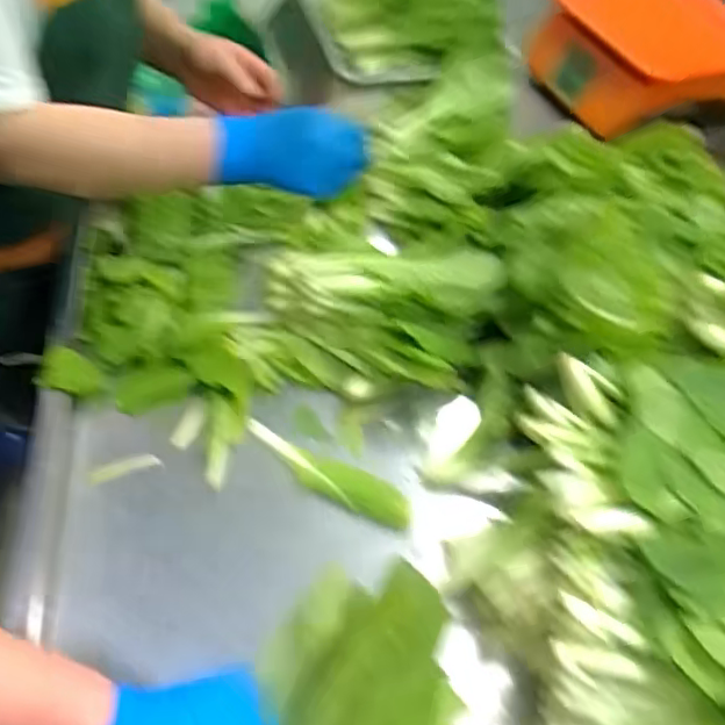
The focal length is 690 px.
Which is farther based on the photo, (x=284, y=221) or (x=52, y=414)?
(x=284, y=221)

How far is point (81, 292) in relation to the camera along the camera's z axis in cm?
67.7

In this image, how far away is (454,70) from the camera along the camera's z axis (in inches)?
34.53

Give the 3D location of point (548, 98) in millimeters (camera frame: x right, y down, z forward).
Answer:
(269, -381, 987)

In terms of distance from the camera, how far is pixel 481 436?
0.61 meters

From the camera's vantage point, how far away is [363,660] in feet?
1.19

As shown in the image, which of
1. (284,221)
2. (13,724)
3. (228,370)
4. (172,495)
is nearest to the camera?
(13,724)

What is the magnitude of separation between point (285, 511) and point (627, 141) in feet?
2.23

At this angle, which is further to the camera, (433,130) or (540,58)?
(540,58)

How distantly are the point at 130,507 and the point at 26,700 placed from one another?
0.25m

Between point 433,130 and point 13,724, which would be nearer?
point 13,724

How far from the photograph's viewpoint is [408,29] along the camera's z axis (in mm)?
831

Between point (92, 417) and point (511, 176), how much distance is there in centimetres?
52.8

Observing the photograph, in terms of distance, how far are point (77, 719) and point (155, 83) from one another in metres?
0.71

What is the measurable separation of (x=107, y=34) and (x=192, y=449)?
1.441ft

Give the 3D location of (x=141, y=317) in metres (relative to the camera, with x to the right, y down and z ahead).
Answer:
(-0.217, -0.044, 0.670)

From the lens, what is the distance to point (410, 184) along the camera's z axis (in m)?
0.83

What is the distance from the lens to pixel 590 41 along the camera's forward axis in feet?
3.09

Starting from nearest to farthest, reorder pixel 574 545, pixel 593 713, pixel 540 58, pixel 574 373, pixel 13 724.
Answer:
1. pixel 13 724
2. pixel 593 713
3. pixel 574 545
4. pixel 574 373
5. pixel 540 58

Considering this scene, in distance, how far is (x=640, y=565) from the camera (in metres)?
0.47

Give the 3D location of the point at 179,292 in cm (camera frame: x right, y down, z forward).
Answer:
(-18.3, -7.0, 68.4)

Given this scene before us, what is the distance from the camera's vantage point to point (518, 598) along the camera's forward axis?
497 millimetres

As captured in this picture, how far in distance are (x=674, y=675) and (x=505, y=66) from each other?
2.553 feet
